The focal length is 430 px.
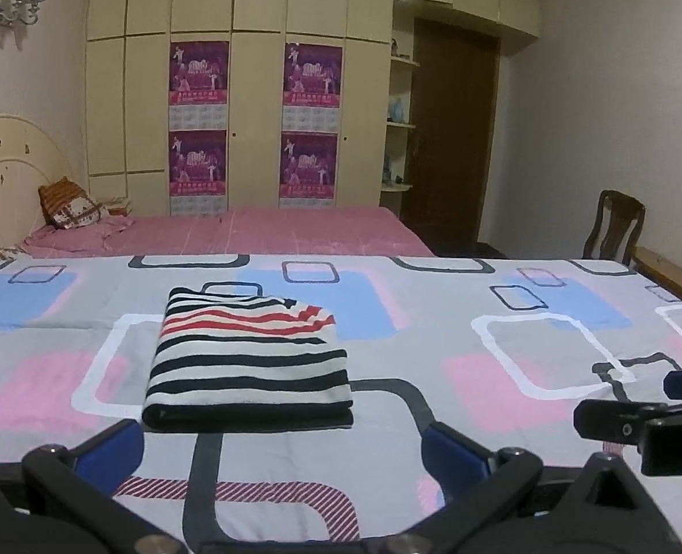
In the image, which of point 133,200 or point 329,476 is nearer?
point 329,476

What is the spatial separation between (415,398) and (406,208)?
10.449 feet

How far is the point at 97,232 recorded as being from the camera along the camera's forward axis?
5.975 feet

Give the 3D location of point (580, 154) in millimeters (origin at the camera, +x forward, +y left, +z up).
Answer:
(2626, -1724, 907)

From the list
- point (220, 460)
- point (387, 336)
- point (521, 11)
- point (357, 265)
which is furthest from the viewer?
point (521, 11)

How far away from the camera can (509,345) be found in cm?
61.8

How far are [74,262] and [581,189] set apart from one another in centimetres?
300.1

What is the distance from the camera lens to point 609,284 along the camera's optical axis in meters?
0.955

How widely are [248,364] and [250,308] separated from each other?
0.463 ft

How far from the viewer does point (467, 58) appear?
3.233 metres

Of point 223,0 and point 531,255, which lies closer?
point 223,0

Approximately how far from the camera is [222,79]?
8.176ft

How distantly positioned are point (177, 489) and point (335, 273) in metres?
0.569

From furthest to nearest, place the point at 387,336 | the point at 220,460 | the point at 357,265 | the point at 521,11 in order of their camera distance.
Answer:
the point at 521,11
the point at 357,265
the point at 387,336
the point at 220,460

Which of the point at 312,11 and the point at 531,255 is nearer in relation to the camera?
the point at 312,11

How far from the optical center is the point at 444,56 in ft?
10.435

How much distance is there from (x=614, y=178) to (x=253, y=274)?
2.572 meters

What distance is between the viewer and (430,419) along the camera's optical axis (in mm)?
437

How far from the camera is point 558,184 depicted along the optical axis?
2.876 metres

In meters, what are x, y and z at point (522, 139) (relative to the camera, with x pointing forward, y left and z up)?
(3.269, -1.552, 1.179)

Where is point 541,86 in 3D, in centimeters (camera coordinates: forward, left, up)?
(294.4, -164.7, 156.0)

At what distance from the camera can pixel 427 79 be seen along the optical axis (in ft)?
10.538

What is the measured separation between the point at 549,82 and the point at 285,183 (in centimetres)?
223.7
